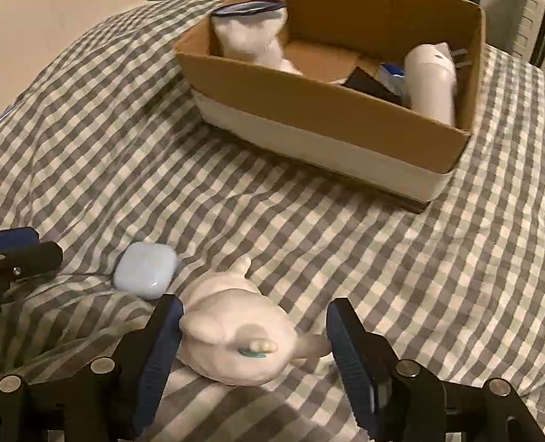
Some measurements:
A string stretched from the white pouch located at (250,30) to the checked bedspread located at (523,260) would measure 11.1 inches.
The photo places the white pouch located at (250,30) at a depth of 9.0 inches.
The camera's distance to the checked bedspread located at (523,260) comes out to 8.1 inches.
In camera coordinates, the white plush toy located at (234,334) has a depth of 4.1 inches.
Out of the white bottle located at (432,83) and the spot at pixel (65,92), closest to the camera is the white bottle located at (432,83).
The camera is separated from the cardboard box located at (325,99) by 7.6 inches.
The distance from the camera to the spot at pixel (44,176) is 10.4 inches.
